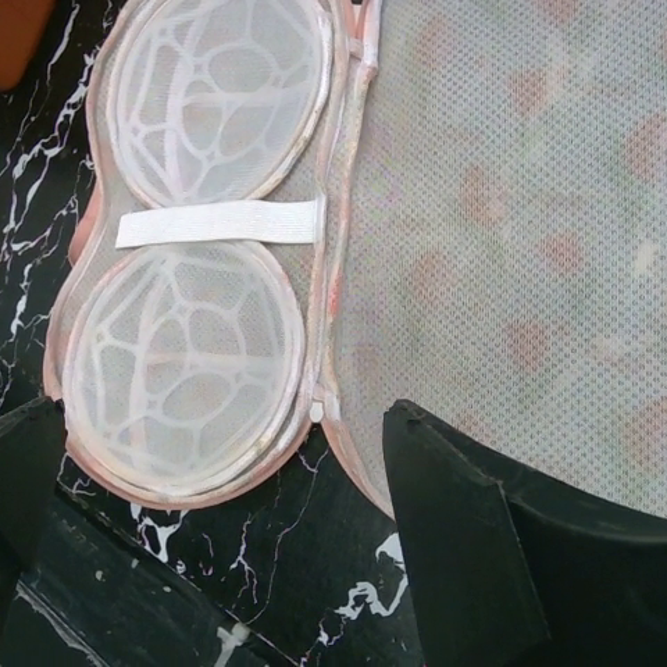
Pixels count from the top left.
- If we only count the gripper's forward direction, how far is the white strap from the fingertips? Answer in a sentence.
- I'd say 180 mm.
- So if I just push forward from here, do I pass within 40 mm of the white strap? Yes or no?
- No
